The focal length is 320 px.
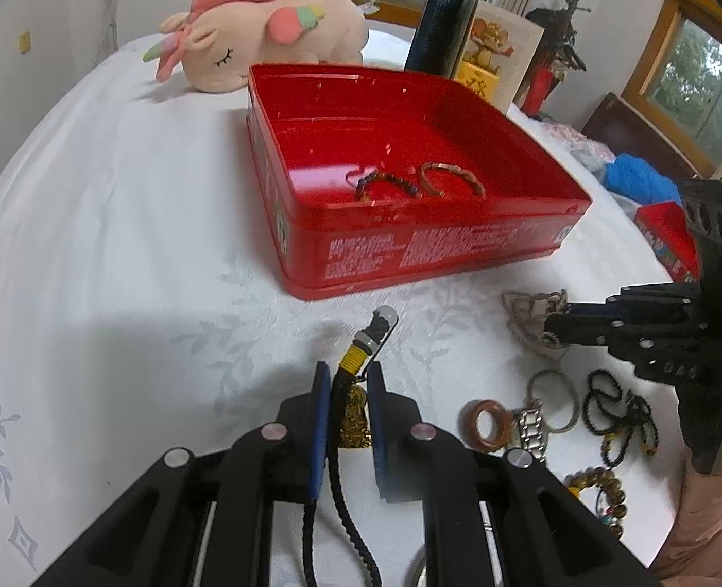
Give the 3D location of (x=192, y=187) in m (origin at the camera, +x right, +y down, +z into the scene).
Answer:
(-0.129, -0.082, 0.210)

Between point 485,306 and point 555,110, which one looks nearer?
point 485,306

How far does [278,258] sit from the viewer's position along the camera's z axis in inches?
7.23

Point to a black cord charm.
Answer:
(342,395)

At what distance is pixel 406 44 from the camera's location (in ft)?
2.652

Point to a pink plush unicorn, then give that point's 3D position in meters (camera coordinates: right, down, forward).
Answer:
(264,35), at (-0.109, -0.306, 0.269)

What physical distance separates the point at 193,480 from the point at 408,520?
0.348 ft

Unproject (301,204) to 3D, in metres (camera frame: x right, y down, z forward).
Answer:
(-0.024, -0.036, 0.123)

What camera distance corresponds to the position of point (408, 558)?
108 millimetres

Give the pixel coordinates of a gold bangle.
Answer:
(452,177)

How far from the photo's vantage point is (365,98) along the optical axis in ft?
0.995

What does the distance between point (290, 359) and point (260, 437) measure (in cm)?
8.1

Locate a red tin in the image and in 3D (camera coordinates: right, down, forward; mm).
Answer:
(429, 251), at (39, -24, 175)

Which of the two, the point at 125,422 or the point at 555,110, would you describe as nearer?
the point at 125,422

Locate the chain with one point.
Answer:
(527, 313)

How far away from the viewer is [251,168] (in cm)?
23.3

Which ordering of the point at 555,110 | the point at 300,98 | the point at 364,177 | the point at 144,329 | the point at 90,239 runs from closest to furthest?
the point at 144,329 < the point at 90,239 < the point at 364,177 < the point at 300,98 < the point at 555,110

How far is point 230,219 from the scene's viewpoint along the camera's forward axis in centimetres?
19.8

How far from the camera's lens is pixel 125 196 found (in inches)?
7.59

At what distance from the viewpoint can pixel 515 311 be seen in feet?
0.676

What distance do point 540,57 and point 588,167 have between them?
1707 mm

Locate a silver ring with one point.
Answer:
(553, 401)

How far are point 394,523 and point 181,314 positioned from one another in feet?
0.504
